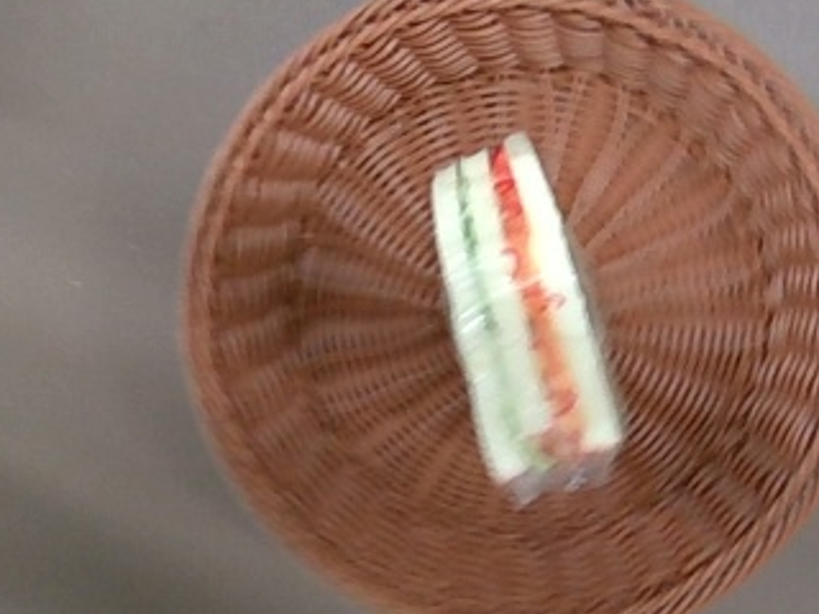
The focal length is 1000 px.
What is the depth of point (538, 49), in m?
0.419
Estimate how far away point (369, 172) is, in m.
0.449
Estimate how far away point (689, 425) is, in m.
0.464
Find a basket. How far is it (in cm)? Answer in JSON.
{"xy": [707, 195], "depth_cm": 44.0}
